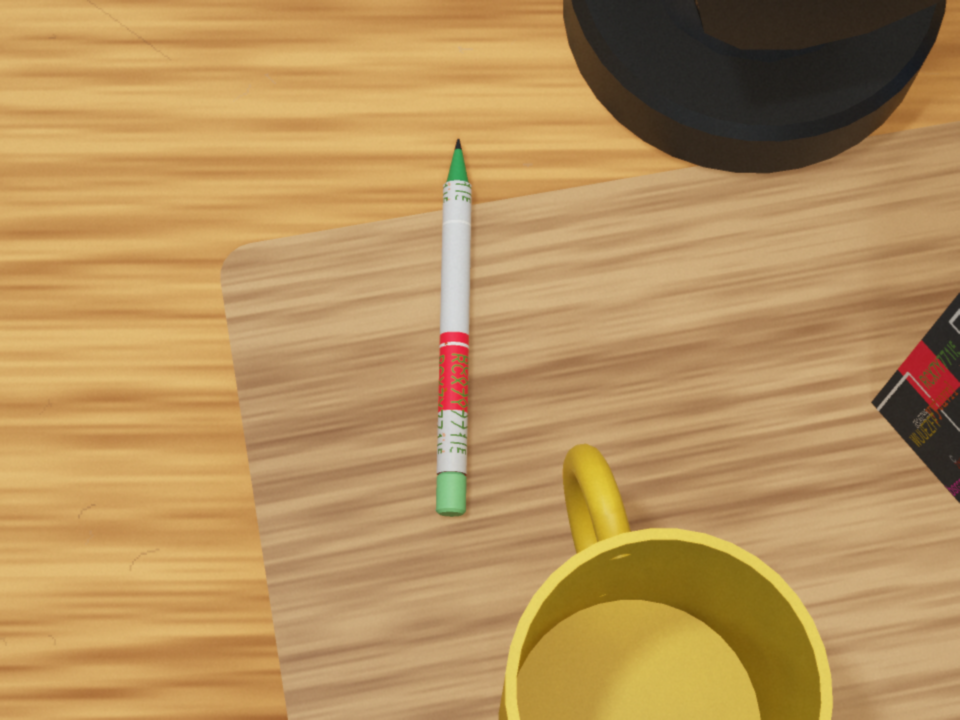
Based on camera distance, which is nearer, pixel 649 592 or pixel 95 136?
pixel 649 592

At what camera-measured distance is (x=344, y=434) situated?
1.938 feet

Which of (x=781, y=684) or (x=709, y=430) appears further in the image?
(x=709, y=430)

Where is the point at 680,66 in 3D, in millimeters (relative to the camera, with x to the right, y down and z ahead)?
(68, -99, 593)

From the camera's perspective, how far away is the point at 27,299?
606mm

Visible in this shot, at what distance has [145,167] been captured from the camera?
621mm

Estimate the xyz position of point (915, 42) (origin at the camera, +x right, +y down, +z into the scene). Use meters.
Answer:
(0.148, -0.108, 0.597)

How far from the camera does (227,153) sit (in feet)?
2.043

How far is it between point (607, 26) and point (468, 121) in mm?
63

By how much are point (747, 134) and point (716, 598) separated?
0.160 metres

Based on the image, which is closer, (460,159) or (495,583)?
(495,583)

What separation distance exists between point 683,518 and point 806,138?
134mm

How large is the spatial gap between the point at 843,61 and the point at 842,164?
0.042m

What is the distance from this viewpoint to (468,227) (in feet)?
1.984

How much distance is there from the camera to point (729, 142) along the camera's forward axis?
59.4cm

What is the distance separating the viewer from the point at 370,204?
617 mm

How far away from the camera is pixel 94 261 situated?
2.002 ft

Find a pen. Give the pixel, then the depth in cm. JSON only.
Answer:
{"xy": [454, 340], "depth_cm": 59.0}
